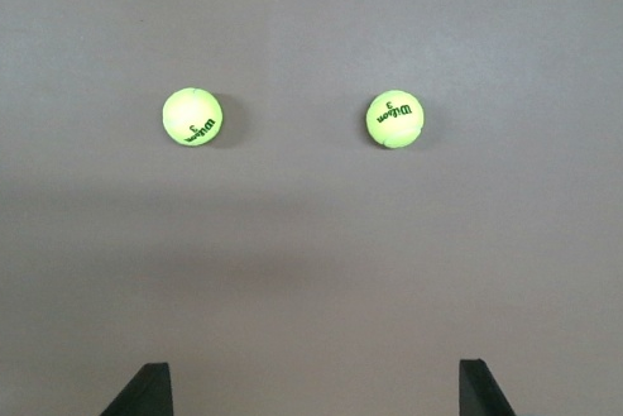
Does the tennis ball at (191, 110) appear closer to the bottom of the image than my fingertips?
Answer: No.
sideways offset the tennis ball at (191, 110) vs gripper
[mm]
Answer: Left: 163 mm.
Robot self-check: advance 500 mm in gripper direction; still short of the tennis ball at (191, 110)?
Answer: No.
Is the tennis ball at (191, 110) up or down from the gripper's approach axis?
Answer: Up.
